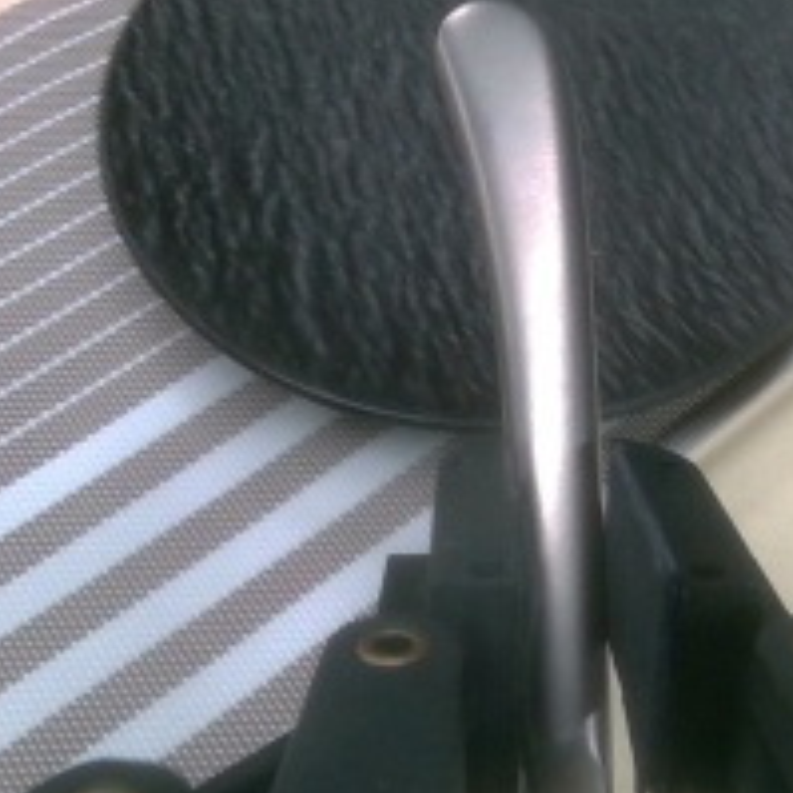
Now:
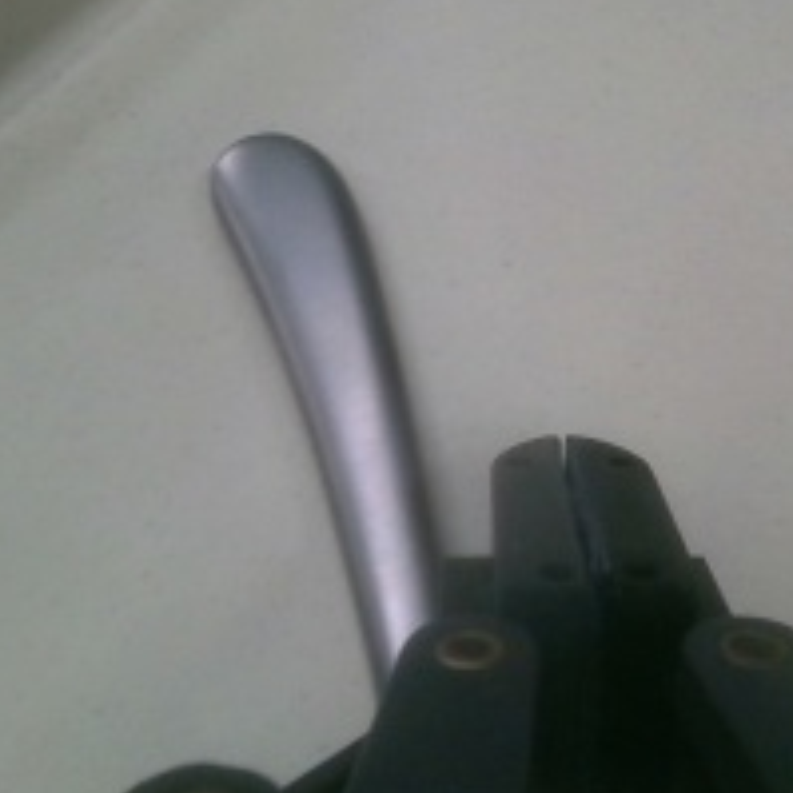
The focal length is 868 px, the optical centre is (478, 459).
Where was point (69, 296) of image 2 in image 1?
hidden
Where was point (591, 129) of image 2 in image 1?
out of view
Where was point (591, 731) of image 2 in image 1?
on the gripper
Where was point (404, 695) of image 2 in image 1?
on the gripper
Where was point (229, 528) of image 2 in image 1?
out of view
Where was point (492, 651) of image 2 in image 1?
on the gripper
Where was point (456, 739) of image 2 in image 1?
on the gripper
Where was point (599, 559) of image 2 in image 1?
on the gripper
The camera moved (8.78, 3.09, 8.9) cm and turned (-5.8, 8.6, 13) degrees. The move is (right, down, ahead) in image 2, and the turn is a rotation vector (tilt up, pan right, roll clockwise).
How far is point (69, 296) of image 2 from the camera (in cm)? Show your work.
In image 1: hidden, so can't triangulate
Estimated depth ≈ 11.9 cm
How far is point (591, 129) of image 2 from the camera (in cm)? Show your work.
In image 1: out of view, so can't triangulate
Estimated depth ≈ 13.6 cm
